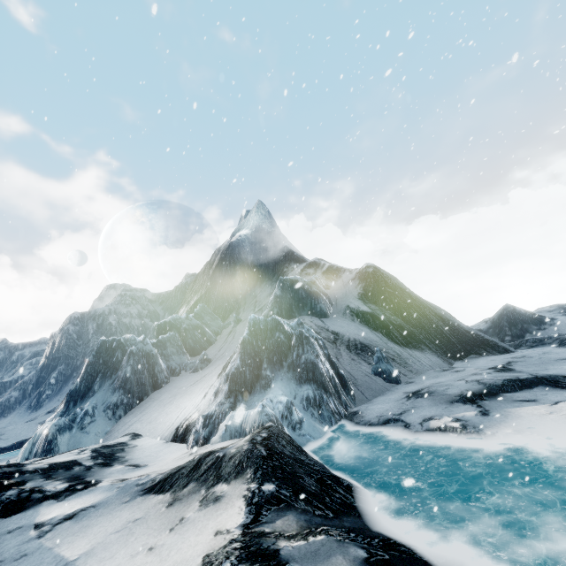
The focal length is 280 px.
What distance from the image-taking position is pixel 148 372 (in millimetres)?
22203

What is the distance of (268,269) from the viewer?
41438 millimetres

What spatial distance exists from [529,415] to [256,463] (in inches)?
322

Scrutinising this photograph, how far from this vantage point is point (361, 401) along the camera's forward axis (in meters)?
14.5

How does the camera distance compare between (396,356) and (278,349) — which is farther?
(396,356)

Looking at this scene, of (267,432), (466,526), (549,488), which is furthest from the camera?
(267,432)

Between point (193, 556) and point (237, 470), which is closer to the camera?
point (193, 556)

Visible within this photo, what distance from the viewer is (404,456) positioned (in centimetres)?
797

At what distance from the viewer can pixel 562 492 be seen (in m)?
5.19

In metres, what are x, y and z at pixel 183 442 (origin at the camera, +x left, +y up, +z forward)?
(4.64, -7.44, 13.20)

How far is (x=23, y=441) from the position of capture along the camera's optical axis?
2744 centimetres

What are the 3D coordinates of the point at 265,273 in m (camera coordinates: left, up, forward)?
(2.48, 1.34, 40.75)

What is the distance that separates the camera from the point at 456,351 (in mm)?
21125

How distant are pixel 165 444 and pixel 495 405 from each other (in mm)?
13813

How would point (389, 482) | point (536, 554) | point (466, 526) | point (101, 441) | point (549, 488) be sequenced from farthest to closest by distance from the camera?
point (101, 441), point (389, 482), point (549, 488), point (466, 526), point (536, 554)

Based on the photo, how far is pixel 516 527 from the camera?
4.57 m

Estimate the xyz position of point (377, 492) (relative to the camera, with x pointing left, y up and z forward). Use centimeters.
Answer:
(-208, -462, 625)

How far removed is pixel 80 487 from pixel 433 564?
31.1 ft

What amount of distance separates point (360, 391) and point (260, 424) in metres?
7.45

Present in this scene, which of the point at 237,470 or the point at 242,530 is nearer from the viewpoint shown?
the point at 242,530

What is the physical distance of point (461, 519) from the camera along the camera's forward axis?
5.00 meters

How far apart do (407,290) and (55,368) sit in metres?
66.0

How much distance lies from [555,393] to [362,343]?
425 inches
